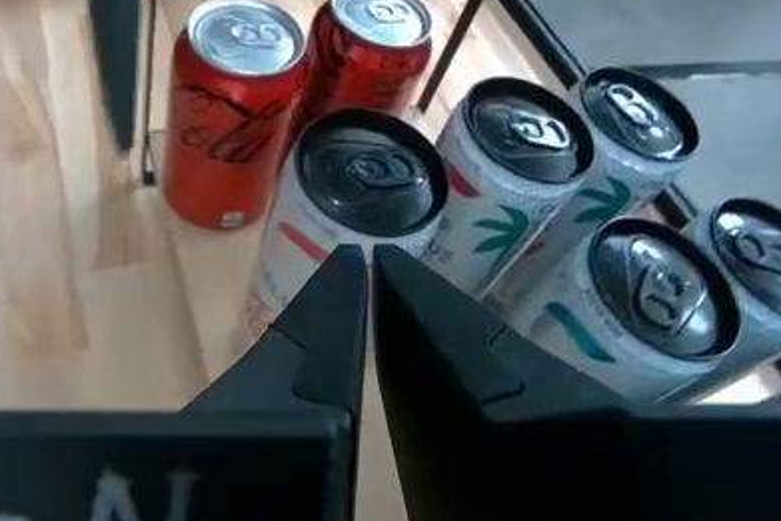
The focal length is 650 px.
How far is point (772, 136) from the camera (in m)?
2.099
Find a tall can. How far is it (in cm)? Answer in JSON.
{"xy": [630, 312], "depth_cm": 20.6}
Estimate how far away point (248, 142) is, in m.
0.308
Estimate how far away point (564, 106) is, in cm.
26.2
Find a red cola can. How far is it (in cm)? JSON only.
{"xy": [238, 70], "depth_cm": 28.1}
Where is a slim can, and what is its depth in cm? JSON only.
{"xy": [364, 170], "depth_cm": 21.8}
